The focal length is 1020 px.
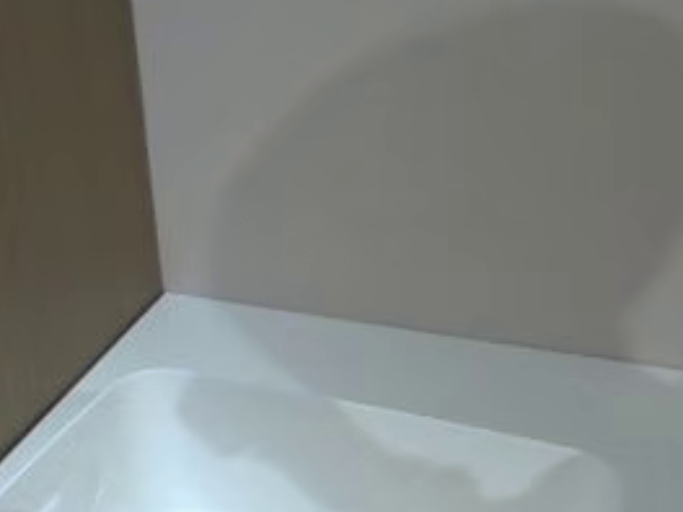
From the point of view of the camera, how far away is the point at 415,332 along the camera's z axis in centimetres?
87.9

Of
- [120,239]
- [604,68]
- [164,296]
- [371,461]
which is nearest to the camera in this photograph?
[371,461]

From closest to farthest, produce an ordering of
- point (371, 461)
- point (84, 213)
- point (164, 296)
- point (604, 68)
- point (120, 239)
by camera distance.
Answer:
point (371, 461) < point (604, 68) < point (84, 213) < point (120, 239) < point (164, 296)

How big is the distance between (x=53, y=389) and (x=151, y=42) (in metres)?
0.29

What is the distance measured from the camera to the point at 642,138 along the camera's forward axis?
743mm

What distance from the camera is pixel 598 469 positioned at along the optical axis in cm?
53.2

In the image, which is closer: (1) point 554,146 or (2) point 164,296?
(1) point 554,146

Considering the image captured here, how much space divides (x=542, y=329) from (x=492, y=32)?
248 mm

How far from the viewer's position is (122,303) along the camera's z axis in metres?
0.88

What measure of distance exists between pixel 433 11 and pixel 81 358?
1.269 ft

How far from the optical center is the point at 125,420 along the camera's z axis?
0.61 m

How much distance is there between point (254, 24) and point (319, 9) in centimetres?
5.7

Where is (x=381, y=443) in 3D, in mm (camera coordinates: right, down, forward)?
(23, 109, 586)

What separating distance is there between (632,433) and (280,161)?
35.4 centimetres

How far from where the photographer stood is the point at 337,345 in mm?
866

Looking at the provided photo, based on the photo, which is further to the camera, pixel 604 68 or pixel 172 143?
pixel 172 143

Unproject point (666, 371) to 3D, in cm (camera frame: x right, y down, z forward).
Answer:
(26.3, 9.3, 81.5)

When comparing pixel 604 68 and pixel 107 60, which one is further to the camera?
pixel 107 60

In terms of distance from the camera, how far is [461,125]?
78.5 cm

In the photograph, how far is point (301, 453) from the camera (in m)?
0.61

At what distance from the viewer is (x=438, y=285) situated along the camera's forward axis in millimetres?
852

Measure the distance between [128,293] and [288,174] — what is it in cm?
17.5

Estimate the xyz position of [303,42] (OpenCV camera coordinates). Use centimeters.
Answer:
(-2.9, -16.4, 79.8)
